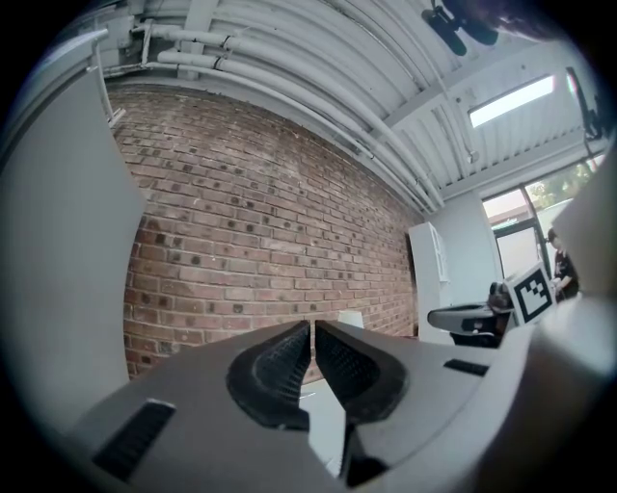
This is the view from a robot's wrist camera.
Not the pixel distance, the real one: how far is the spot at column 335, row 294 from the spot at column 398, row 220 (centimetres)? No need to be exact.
Around 131 centimetres.
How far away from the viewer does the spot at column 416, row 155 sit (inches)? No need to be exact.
About 60 inches.
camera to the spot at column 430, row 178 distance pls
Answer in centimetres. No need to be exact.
Close to 186 centimetres.
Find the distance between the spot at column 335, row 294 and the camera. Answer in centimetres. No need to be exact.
About 80 centimetres.
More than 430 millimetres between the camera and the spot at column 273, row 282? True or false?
true
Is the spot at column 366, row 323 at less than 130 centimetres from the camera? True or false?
true
